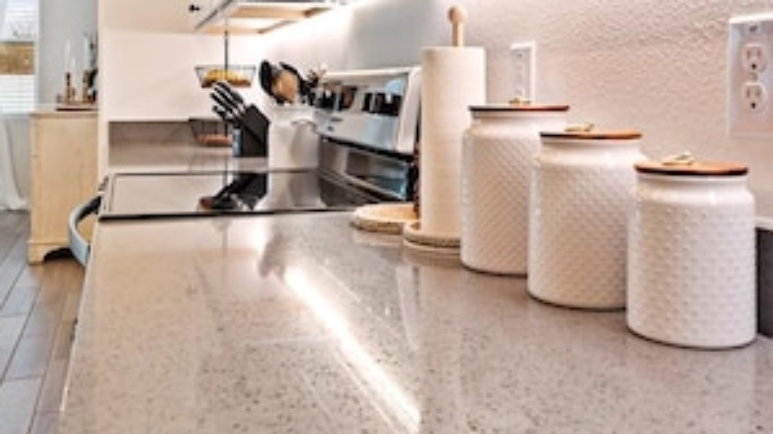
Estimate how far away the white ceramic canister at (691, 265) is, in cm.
66.5
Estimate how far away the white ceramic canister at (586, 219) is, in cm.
77.5
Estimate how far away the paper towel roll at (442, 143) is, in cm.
106.2
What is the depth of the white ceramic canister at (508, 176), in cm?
90.1
